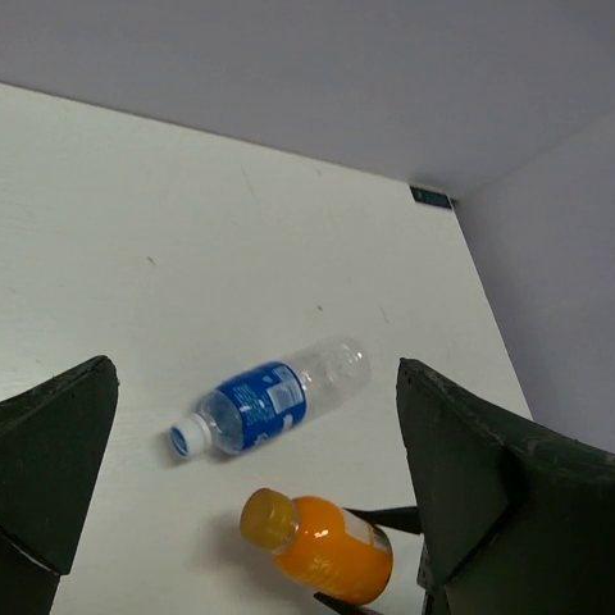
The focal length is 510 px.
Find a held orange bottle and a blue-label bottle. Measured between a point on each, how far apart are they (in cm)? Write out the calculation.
Held orange bottle: at (320, 550), depth ≈ 35.8 cm
Blue-label bottle: at (270, 404), depth ≈ 41.6 cm
Offset in the image plane ≈ 10.1 cm
Depth offset = 41.6 - 35.8 = 5.8 cm
Straight-line distance = √(offset in the image plane² + depth offset²) = √(10.1² + 5.8²) = 11.6 cm
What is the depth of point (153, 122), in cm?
53.4
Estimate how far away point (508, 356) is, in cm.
79.7
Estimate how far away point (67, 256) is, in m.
0.423
